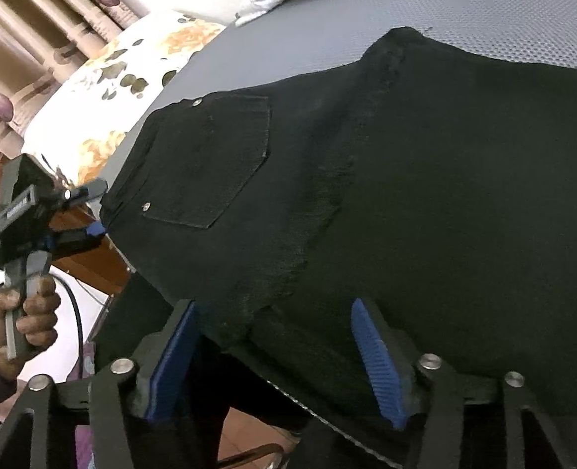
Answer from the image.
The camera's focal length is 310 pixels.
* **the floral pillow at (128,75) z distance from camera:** 61.9 cm
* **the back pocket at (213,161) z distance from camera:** 22.0 cm
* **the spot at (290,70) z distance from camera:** 29.5 cm
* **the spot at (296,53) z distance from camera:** 31.5 cm
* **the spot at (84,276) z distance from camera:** 110.5 cm
